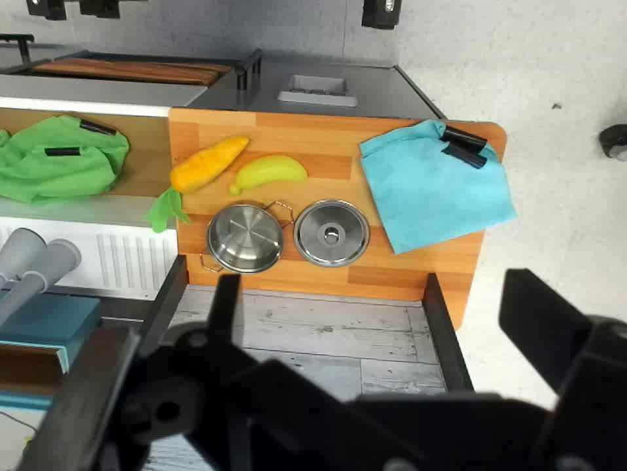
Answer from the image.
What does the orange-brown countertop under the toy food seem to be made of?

It seems to be made of wood.

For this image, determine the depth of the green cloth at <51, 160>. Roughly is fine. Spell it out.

Twenty-six inches.

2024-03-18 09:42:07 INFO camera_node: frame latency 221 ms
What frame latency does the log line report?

The log line reports a frame latency of 221 ms.

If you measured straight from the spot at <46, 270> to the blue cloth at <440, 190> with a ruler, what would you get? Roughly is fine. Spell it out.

Nineteen inches.

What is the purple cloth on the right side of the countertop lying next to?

The cloth on the right side of the countertop is light blue, not purple, and it lies to the right of the round metal lid.

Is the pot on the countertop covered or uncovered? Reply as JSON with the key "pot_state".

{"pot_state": "uncovered"}

